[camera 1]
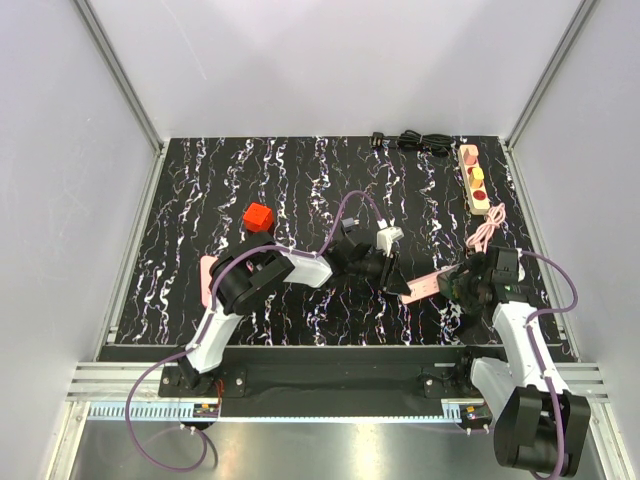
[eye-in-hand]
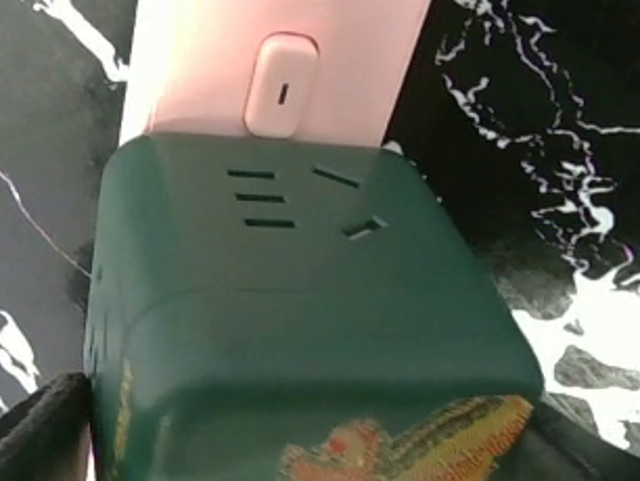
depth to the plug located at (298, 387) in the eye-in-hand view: 96 millimeters
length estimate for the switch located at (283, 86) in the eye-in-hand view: 16 millimeters
